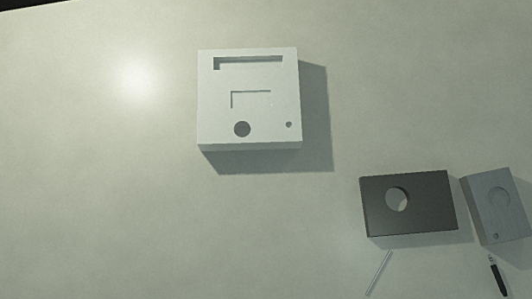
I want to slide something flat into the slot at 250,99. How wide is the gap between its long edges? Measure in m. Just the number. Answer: 0.026
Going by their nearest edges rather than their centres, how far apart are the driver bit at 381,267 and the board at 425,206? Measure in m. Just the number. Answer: 0.018
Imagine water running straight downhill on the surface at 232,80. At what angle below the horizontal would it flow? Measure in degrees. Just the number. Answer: 0
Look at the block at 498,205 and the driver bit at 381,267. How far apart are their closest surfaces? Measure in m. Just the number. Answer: 0.119
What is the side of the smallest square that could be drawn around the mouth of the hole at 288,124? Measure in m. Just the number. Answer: 0.009
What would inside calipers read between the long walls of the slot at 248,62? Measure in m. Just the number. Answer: 0.020
